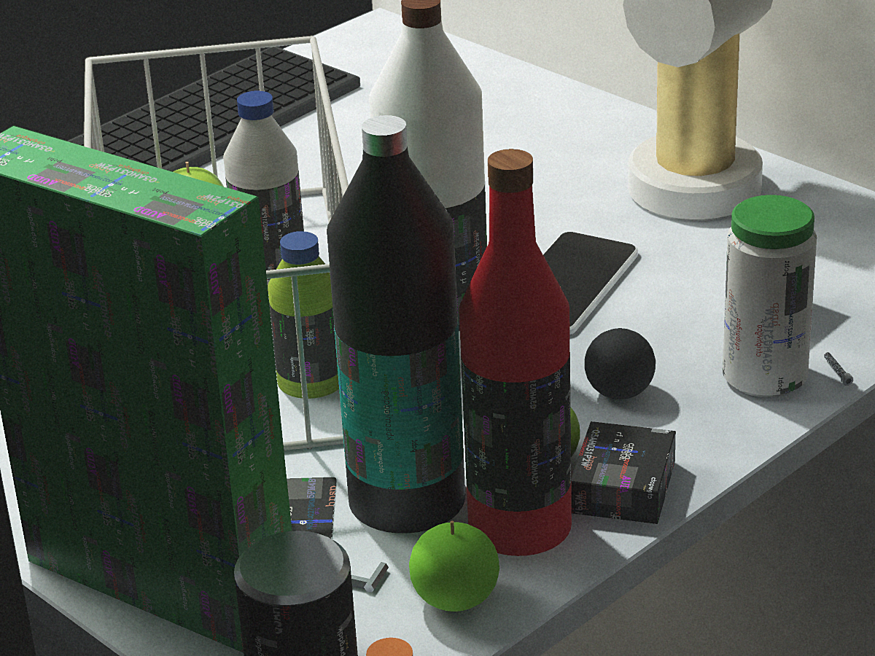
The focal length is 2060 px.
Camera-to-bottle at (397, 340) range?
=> The range from the camera to the bottle at (397, 340) is 1.42 m.
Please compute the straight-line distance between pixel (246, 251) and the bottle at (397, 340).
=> The segment joining pixel (246, 251) and the bottle at (397, 340) has a length of 0.18 m.
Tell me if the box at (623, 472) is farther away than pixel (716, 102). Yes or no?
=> no
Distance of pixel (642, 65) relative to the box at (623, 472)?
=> Measured point to point, the box at (623, 472) and pixel (642, 65) are 0.67 m apart.
